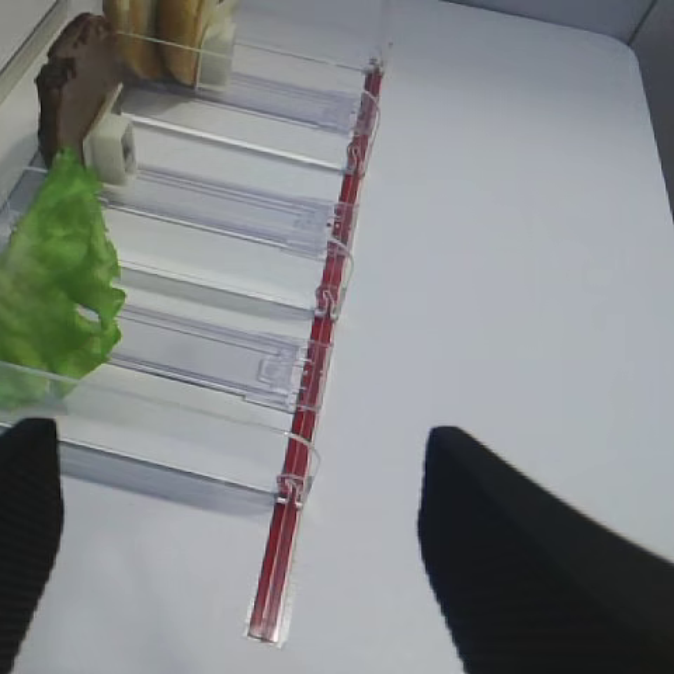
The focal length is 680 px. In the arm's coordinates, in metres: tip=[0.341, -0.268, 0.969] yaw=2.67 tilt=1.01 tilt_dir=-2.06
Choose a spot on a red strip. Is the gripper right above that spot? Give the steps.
Red strip: pixel (285, 516)
Going straight down, the gripper lands at: (231, 648)
Offset right in the image ≈ 0.023 m
Offset up in the image ≈ 0.052 m
Image right, in the arm's axes = (cos(yaw), sin(yaw)) = (cos(2.67), sin(2.67)) = (-0.891, 0.454)
Image up, in the arm's axes = (-sin(yaw), cos(yaw)) = (-0.454, -0.891)
Move = offset right × image right + offset up × image up = 0.023 × (-0.891, 0.454) + 0.052 × (-0.454, -0.891) = (-0.044, -0.036) m
New position = tip + move = (0.341, -0.268) + (-0.044, -0.036) = (0.297, -0.304) m
Length of the move = √((-0.044)² + (-0.036)²) = 0.057 m
Lined up (within 0.02 m)? 0.057 ≥ 0.02, so no
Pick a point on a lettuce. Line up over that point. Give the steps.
Lettuce: pixel (24, 319)
Going straight down, the gripper lands at: (231, 648)
Offset right in the image ≈ -0.089 m
Offset up in the image ≈ 0.116 m
Image right, in the arm's axes = (cos(yaw), sin(yaw)) = (cos(2.67), sin(2.67)) = (-0.891, 0.454)
Image up, in the arm's axes = (-sin(yaw), cos(yaw)) = (-0.454, -0.891)
Move = offset right × image right + offset up × image up = -0.089 × (-0.891, 0.454) + 0.116 × (-0.454, -0.891) = (0.027, -0.144) m
New position = tip + move = (0.341, -0.268) + (0.027, -0.144) = (0.368, -0.412) m
Length of the move = √(0.027² + (-0.144)²) = 0.147 m
Already lined up (within 0.02 m)? 0.147 ≥ 0.02, so no
